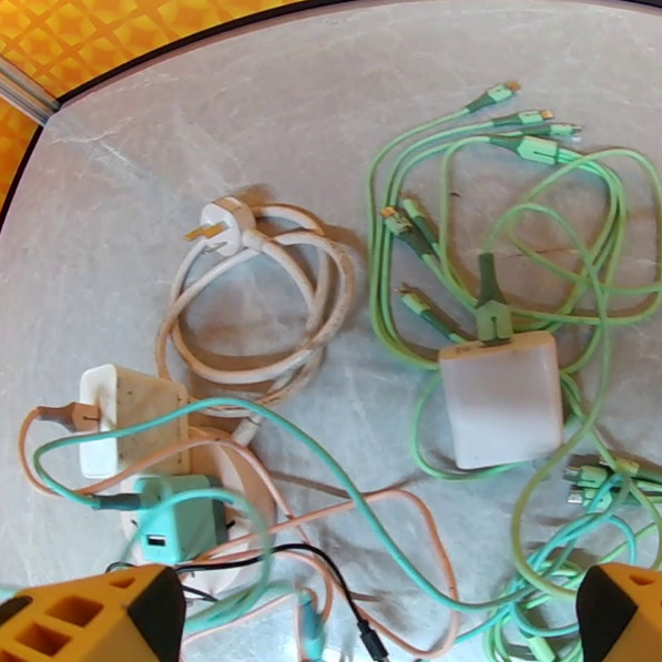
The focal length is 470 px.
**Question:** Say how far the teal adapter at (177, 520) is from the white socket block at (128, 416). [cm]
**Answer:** Straight line: 5.4cm.

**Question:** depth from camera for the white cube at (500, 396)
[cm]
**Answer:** Approximately 18.8cm.

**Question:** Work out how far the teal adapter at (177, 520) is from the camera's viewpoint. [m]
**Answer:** Approximately 0.184m.

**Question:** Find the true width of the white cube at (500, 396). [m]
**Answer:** I'd estimate 0.049m.

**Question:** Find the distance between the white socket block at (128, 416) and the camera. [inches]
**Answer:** About 7.7in.

